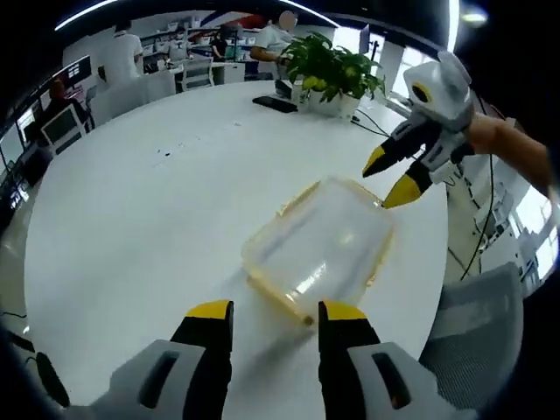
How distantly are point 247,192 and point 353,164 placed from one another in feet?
0.882

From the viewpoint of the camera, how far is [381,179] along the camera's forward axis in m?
0.389

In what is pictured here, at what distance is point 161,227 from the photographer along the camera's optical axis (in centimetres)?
22.4

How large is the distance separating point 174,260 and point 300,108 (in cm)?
65.9

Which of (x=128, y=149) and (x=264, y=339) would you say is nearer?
(x=264, y=339)

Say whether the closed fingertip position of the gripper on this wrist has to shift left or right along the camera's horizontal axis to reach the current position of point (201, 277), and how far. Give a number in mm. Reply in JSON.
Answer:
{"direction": "left", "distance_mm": 85}

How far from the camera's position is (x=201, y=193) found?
274mm

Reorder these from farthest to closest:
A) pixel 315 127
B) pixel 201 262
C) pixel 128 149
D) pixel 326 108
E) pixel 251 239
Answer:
pixel 326 108 → pixel 315 127 → pixel 128 149 → pixel 251 239 → pixel 201 262

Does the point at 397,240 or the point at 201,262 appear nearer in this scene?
the point at 201,262

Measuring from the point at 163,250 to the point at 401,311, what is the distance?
0.336 metres

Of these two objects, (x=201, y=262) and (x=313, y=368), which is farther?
(x=201, y=262)

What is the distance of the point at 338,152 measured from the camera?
1.398 feet

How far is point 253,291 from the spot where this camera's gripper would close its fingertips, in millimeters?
81

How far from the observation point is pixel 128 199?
0.244 meters

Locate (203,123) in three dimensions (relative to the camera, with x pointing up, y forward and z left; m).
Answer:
(0.255, 0.439, 0.205)

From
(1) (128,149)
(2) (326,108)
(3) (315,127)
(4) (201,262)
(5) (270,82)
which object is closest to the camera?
(4) (201,262)

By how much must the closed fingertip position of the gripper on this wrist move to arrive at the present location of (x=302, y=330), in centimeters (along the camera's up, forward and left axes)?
(-7.3, 4.8, -3.0)

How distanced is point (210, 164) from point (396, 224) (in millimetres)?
371

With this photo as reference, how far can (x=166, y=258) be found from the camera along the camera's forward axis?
0.198 metres

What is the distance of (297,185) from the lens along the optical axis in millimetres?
319

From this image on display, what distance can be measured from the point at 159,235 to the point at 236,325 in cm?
15.5

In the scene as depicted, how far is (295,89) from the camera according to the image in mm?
614

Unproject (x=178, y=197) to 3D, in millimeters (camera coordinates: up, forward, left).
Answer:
(30, 263, 157)

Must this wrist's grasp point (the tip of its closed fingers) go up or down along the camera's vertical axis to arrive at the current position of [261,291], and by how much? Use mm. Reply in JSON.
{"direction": "down", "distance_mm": 34}

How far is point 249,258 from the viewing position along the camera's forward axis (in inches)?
8.28

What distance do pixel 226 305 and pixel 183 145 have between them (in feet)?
1.251

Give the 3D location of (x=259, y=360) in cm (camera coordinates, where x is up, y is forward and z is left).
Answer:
(-14.7, 14.5, 1.8)
